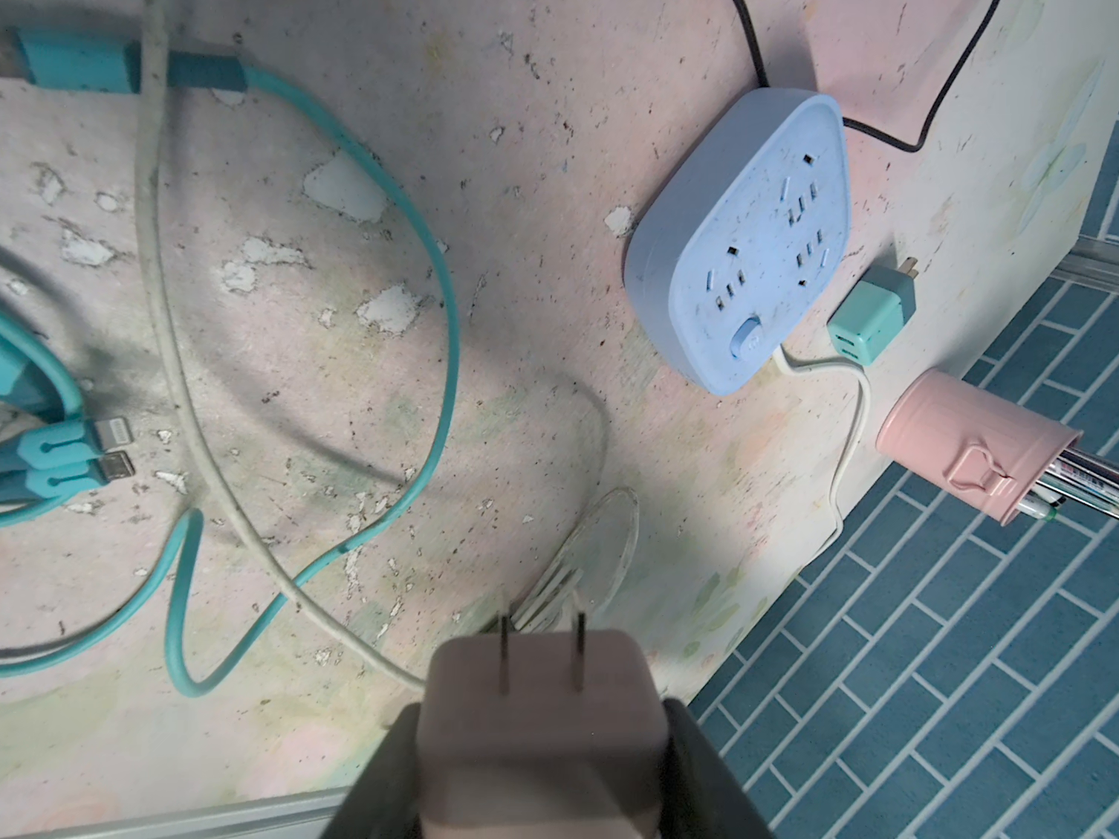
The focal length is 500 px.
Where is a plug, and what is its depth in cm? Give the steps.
Location: (877, 311)
Opposite edges: (854, 289), (903, 325)
Apparent size = √((903 - 854)² + (325 - 289)²) = 61 px
Actual size ≈ 3.8 cm
Distance from the camera = focal length · actual size / apparent size = 500 · 3.8 / 61 = 31.1 cm
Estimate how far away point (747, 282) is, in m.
0.206
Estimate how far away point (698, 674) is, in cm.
56.5
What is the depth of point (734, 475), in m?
0.360
